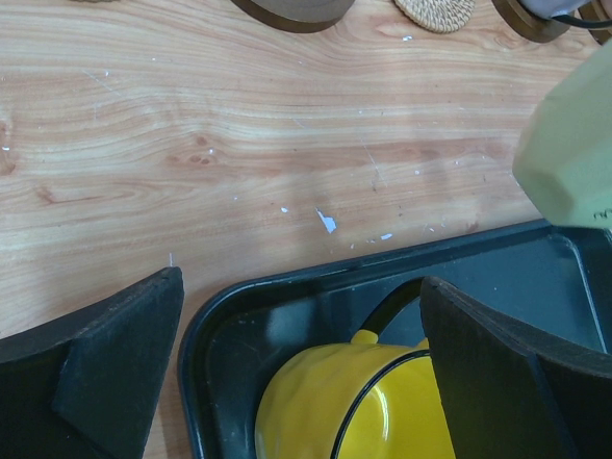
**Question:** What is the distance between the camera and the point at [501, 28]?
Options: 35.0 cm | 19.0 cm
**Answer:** 35.0 cm

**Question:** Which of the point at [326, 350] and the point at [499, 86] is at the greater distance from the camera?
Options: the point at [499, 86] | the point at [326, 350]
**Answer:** the point at [499, 86]

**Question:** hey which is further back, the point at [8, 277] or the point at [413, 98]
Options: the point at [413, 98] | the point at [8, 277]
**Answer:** the point at [413, 98]

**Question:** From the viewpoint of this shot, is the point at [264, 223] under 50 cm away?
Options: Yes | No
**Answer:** Yes

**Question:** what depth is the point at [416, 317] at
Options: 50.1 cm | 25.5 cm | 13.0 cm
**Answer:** 25.5 cm

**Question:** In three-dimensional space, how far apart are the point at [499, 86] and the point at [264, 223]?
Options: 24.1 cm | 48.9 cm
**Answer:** 24.1 cm

